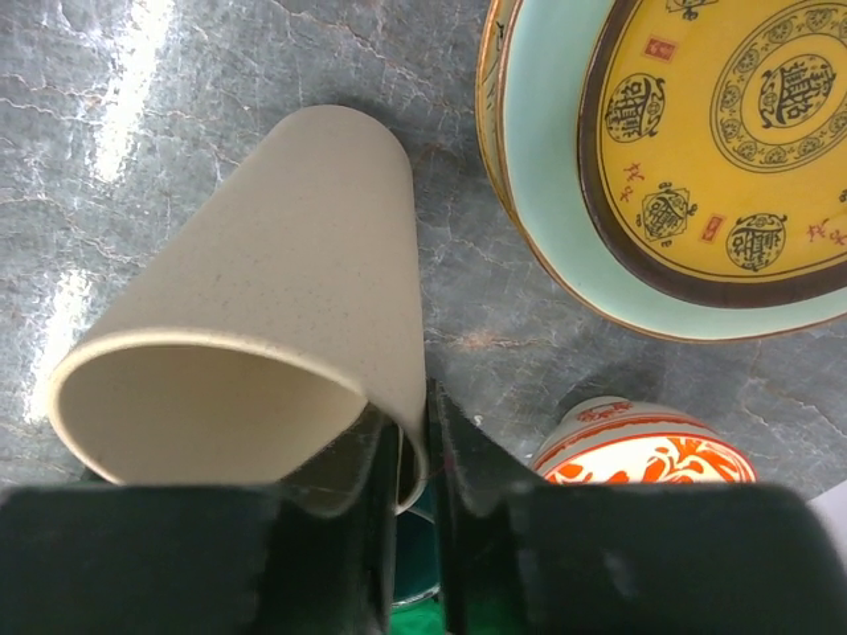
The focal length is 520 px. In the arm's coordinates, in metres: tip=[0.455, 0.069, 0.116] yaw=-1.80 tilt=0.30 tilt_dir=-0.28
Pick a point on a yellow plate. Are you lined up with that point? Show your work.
Yellow plate: pixel (486, 102)
Where the gripper would land: (414, 390)
Offset right in the image ~ 0.026 m
Offset up in the image ~ 0.066 m
Image right, in the arm's axes = (cos(yaw), sin(yaw)) = (cos(-1.80), sin(-1.80)) = (-0.227, -0.974)
Image up, in the arm's axes = (-sin(yaw), cos(yaw)) = (0.974, -0.227)
Move = offset right * image right + offset up * image up = 0.026 * (-0.227, -0.974) + 0.066 * (0.974, -0.227) = (0.058, -0.040) m
Goal = tip + move = (0.455, 0.069) + (0.058, -0.040) = (0.513, 0.029) m
Length of the move = sqrt(0.058**2 + (-0.040)**2) = 0.070 m
Lined up (within 0.02 m)? 0.070 >= 0.02, so no
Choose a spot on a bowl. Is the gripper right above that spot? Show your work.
Bowl: pixel (553, 36)
Where the gripper would land: (414, 390)
Offset right in the image ~ 0.045 m
Offset up in the image ~ 0.086 m
Image right, in the arm's axes = (cos(yaw), sin(yaw)) = (cos(-1.80), sin(-1.80)) = (-0.227, -0.974)
Image up, in the arm's axes = (-sin(yaw), cos(yaw)) = (0.974, -0.227)
Move = offset right * image right + offset up * image up = 0.045 * (-0.227, -0.974) + 0.086 * (0.974, -0.227) = (0.074, -0.063) m
Goal = tip + move = (0.455, 0.069) + (0.074, -0.063) = (0.529, 0.006) m
Length of the move = sqrt(0.074**2 + (-0.063)**2) = 0.097 m
Lined up (within 0.02 m)? 0.097 >= 0.02, so no
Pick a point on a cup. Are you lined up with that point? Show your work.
Cup: pixel (271, 320)
Where the gripper would land: (414, 390)
Offset right in the image ~ -0.027 m
Offset up in the image ~ 0.043 m
Image right, in the arm's axes = (cos(yaw), sin(yaw)) = (cos(-1.80), sin(-1.80)) = (-0.227, -0.974)
Image up, in the arm's axes = (-sin(yaw), cos(yaw)) = (0.974, -0.227)
Move = offset right * image right + offset up * image up = -0.027 * (-0.227, -0.974) + 0.043 * (0.974, -0.227) = (0.048, 0.017) m
Goal = tip + move = (0.455, 0.069) + (0.048, 0.017) = (0.503, 0.086) m
Length of the move = sqrt(0.048**2 + 0.017**2) = 0.051 m
Lined up (within 0.02 m)? 0.051 >= 0.02, so no
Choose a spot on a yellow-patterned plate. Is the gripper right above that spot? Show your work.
Yellow-patterned plate: pixel (712, 146)
Where the gripper would land: (414, 390)
Offset right in the image ~ 0.108 m
Offset up in the image ~ 0.051 m
Image right, in the arm's axes = (cos(yaw), sin(yaw)) = (cos(-1.80), sin(-1.80)) = (-0.227, -0.974)
Image up, in the arm's axes = (-sin(yaw), cos(yaw)) = (0.974, -0.227)
Move = offset right * image right + offset up * image up = 0.108 * (-0.227, -0.974) + 0.051 * (0.974, -0.227) = (0.025, -0.117) m
Goal = tip + move = (0.455, 0.069) + (0.025, -0.117) = (0.480, -0.048) m
Length of the move = sqrt(0.025**2 + (-0.117)**2) = 0.120 m
Lined up (within 0.02 m)? 0.120 >= 0.02, so no
